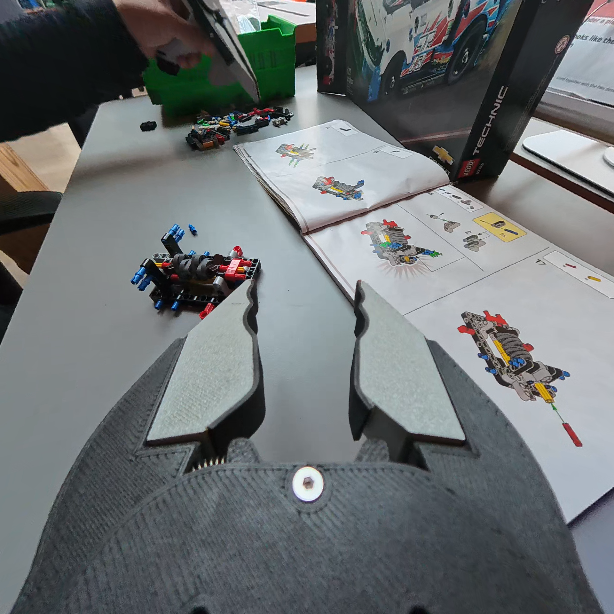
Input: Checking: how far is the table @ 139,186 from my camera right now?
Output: About 14.3in.
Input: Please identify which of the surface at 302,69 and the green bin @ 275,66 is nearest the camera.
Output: The green bin @ 275,66.
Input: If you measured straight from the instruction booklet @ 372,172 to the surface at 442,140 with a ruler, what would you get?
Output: About 3.4in.
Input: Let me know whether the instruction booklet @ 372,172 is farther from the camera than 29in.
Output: No.
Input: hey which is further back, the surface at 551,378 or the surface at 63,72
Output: The surface at 63,72.
